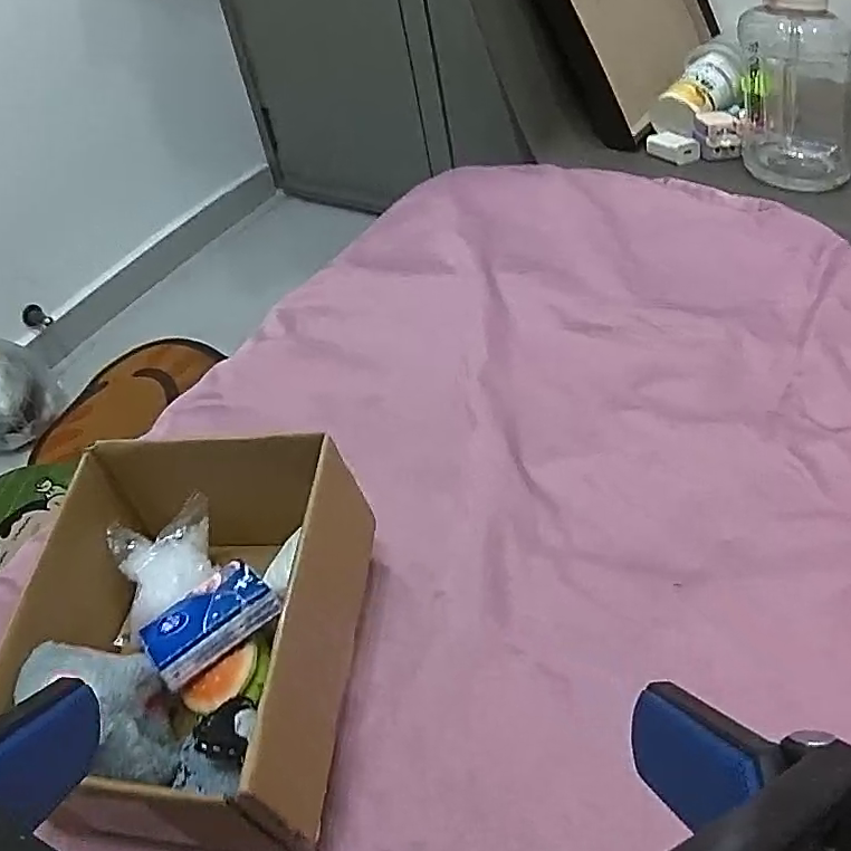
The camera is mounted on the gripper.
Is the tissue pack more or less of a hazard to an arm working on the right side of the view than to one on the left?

less

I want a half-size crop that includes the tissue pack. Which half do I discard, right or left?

right

